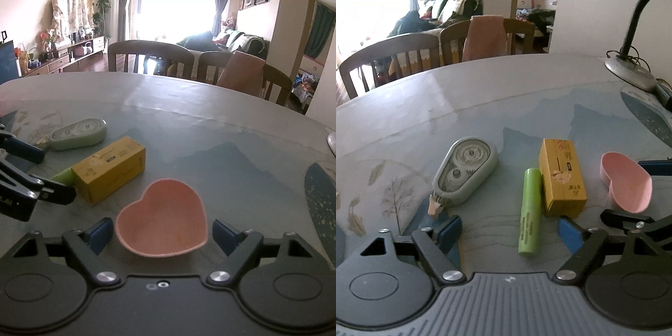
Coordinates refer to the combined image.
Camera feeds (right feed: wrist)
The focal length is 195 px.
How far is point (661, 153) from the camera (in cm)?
24.5
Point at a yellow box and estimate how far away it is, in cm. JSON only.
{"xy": [561, 178], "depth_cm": 16.0}
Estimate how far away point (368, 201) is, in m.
0.165
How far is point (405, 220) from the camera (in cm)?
15.9
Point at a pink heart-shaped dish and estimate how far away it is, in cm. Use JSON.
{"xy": [628, 187], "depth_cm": 17.8}
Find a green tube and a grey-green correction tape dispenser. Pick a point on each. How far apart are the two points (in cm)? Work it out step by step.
Green tube: pixel (530, 211), depth ≈ 15.8 cm
Grey-green correction tape dispenser: pixel (467, 171), depth ≈ 17.9 cm
Difference in the image plane ≈ 6.6 cm
Depth difference = 17.9 − 15.8 = 2.1 cm
Straight-line distance = √(difference in the image plane² + depth difference²) = √(6.6² + 2.1²) = 6.9 cm
